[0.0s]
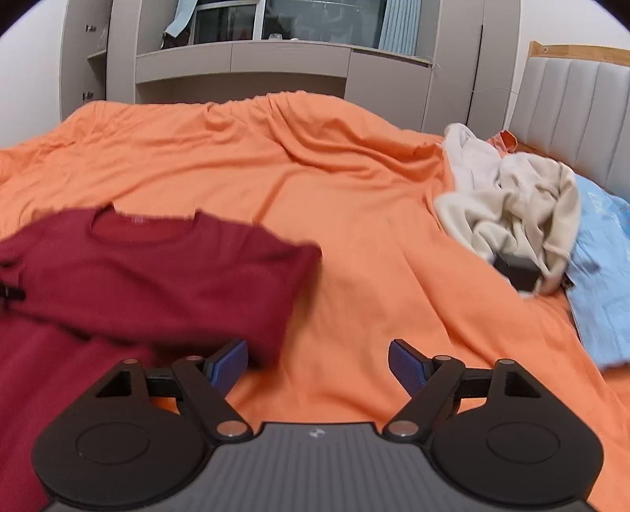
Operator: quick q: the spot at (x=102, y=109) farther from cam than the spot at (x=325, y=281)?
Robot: yes
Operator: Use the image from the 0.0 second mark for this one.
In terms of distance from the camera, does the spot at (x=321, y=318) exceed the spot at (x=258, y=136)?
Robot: no
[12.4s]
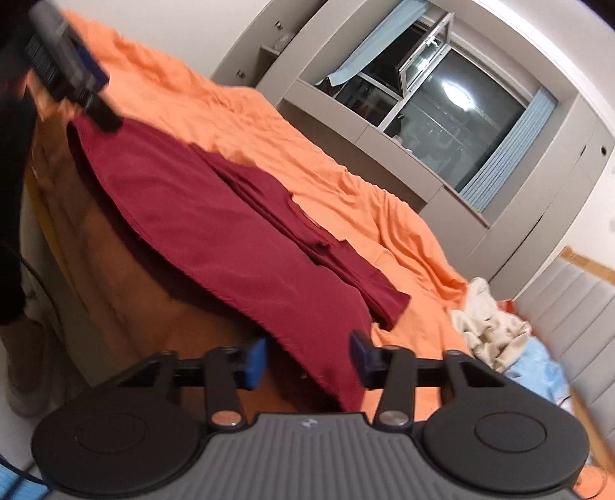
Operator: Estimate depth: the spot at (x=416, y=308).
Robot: 562 millimeters
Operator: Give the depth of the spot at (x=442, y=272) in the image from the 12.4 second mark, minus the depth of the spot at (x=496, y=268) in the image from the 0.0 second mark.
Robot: 595 millimeters
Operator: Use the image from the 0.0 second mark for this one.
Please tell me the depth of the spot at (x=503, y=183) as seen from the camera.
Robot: 465 millimeters
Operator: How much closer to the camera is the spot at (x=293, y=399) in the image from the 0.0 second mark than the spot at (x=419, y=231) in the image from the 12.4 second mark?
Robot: 836 millimeters
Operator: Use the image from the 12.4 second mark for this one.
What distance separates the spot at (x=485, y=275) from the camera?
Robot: 1849 millimeters
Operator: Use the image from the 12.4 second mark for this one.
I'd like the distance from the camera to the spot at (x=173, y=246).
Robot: 180 millimeters
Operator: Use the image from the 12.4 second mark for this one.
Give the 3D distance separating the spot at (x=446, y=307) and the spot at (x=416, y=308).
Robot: 286 millimeters
